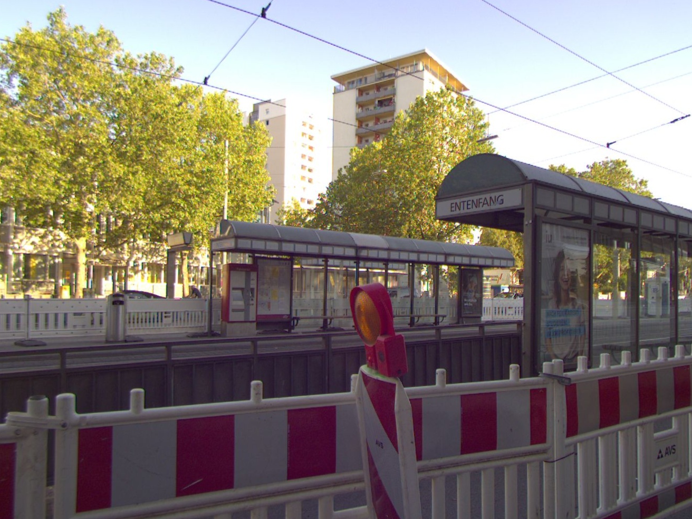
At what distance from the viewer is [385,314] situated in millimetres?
18917

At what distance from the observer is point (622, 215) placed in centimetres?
793

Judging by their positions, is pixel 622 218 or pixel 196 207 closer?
pixel 622 218

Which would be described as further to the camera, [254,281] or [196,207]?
[196,207]

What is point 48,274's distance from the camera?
4003cm

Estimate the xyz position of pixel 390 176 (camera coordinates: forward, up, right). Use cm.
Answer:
(5304, 799, 449)

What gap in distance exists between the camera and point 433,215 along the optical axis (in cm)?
765

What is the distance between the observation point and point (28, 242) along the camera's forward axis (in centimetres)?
3813

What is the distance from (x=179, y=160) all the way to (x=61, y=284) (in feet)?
41.4

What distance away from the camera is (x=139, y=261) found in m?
49.9

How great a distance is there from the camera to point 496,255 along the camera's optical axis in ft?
65.0

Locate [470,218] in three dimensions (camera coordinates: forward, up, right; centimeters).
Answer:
(828, 63, 198)

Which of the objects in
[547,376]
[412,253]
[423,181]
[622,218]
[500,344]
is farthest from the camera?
[423,181]

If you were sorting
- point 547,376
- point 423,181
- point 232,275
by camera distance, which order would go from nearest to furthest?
point 547,376 → point 232,275 → point 423,181

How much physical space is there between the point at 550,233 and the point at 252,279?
9577 mm

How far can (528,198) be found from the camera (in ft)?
21.2

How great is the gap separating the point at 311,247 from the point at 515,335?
906 cm

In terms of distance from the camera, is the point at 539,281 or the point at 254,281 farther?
the point at 254,281

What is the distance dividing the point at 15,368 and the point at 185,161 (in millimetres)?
29185

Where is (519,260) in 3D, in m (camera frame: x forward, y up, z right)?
(6.46, -0.01, 2.15)

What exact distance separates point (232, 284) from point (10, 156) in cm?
2336

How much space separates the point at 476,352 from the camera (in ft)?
19.3

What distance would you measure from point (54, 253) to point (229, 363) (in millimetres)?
36739
